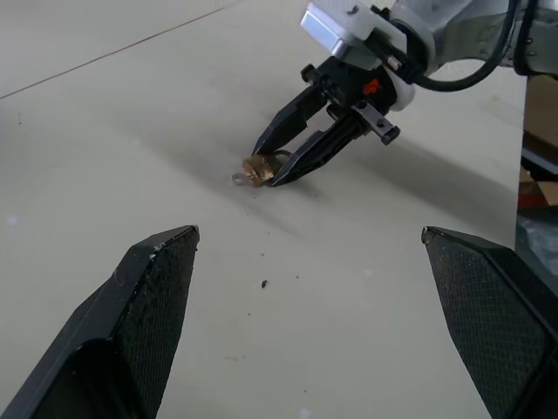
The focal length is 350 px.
Q1. Please verify whether the lens is less than 0.5 m from the point at (414, 15). True or false?
A1. true

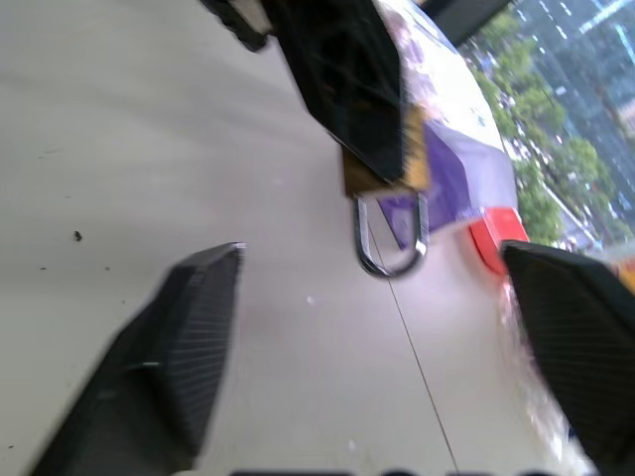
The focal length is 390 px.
Q2. Please verify whether the lens is less than 0.033 m from the point at (183, 340). True or false?
A2. false

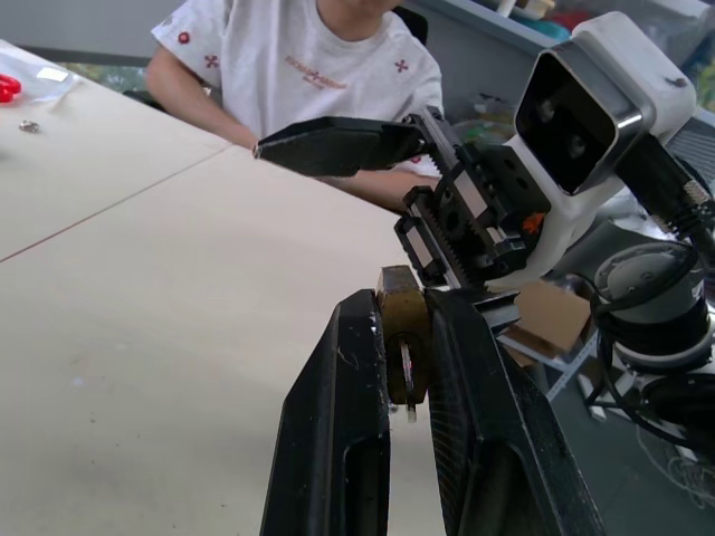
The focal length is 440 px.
Q3. Please verify whether the lens is less than 0.26 m from the point at (270, 143). True or false?
A3. true

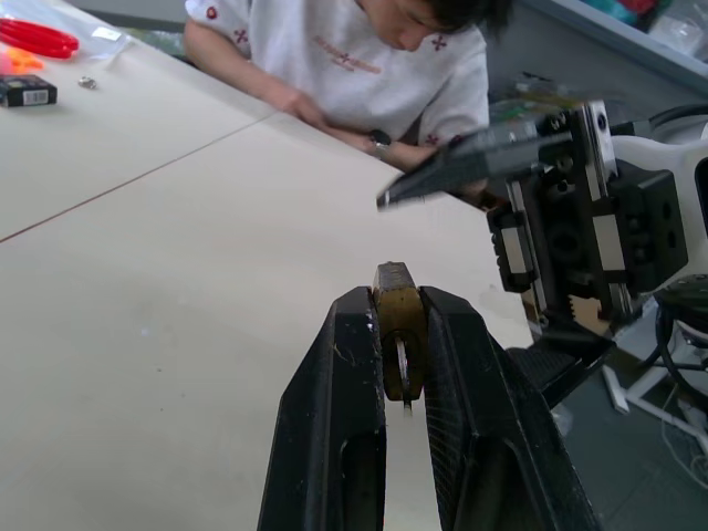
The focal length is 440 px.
Q4. Please verify whether the lens is less than 0.09 m from the point at (585, 207). True or false?
A4. false

